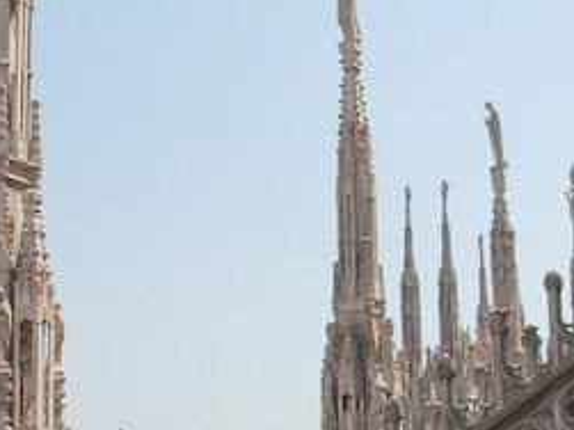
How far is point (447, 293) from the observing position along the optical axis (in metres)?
41.3

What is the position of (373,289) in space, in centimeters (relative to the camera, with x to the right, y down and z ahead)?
(131, 112, 1900)

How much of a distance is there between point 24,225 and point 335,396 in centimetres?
927

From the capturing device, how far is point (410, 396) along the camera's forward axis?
3233cm

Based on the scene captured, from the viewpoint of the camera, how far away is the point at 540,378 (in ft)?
26.6

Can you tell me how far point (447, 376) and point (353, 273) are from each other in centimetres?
1052

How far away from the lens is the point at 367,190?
19405 mm

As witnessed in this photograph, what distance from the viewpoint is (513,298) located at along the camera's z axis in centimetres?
3155

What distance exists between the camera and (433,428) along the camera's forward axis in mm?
13016

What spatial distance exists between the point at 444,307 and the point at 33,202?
31108 mm

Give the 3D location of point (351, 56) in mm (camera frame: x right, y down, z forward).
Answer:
(995, -2441, 19612)

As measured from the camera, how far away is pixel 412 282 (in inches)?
1684

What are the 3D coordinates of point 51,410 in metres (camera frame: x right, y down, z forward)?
(-1.85, 1.54, 10.08)

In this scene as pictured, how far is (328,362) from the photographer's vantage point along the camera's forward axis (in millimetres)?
18953

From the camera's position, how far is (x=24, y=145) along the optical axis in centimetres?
1050
